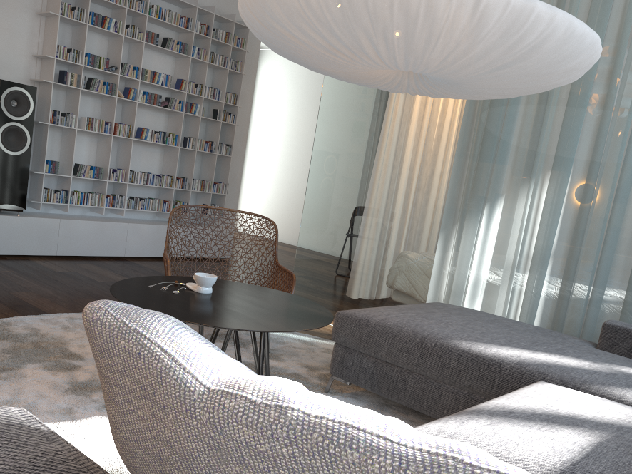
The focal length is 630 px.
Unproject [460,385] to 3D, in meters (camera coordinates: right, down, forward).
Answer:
(0.58, 0.60, 2.49)

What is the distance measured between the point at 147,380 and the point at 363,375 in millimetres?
2329

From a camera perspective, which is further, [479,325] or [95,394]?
[479,325]

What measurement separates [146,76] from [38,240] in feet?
5.75

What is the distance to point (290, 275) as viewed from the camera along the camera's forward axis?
3.56 meters

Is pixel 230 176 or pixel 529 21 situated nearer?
pixel 529 21

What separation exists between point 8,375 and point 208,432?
2.36 metres

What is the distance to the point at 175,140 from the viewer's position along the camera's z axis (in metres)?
6.08

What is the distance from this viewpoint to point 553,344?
273 cm

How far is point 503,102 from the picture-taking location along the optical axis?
143 inches

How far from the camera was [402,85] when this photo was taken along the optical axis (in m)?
2.87

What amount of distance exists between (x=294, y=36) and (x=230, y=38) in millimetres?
4201

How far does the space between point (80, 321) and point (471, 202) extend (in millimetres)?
2334

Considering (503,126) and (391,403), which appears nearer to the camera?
(391,403)

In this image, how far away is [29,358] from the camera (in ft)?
9.03

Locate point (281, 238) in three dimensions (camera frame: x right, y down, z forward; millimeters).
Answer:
(-506, 24, 9252)

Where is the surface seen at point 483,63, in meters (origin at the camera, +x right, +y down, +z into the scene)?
(0.59, -0.61, 2.26)

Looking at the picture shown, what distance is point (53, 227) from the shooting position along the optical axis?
5.15 m

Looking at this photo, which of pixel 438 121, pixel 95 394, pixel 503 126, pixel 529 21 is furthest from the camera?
pixel 438 121

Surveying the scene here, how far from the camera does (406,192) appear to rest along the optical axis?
404 centimetres

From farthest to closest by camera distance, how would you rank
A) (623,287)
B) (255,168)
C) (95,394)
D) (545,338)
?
(255,168), (623,287), (545,338), (95,394)

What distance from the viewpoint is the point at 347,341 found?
2.85 m

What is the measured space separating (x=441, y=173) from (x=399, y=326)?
1457 millimetres
